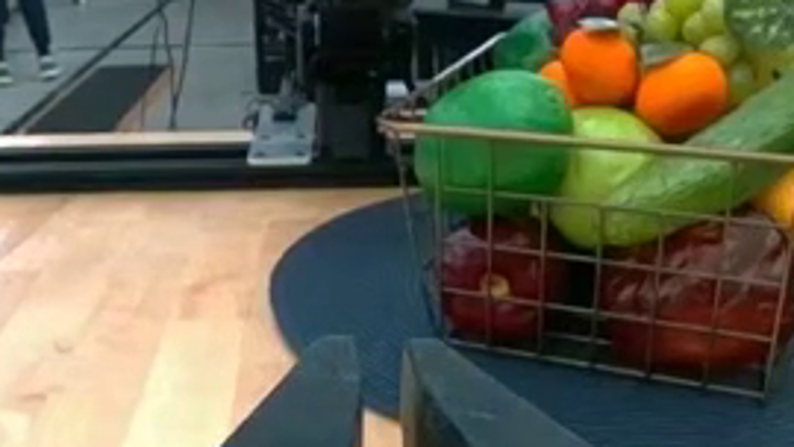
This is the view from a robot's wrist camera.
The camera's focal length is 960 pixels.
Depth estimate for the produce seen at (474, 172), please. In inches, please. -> The produce seen at (474, 172) is at a depth of 17.3 inches.
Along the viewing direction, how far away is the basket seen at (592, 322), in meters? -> Measured from the camera, the basket seen at (592, 322) is 0.458 meters away.
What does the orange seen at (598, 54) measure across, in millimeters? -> Side to side, the width of the orange seen at (598, 54) is about 36 millimeters.
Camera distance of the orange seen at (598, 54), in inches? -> From the lens, the orange seen at (598, 54) is about 18.8 inches away.
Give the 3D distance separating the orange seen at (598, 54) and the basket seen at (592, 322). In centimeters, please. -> A string stretched from the orange seen at (598, 54) to the basket seen at (592, 322) would measure 13.4 centimeters.
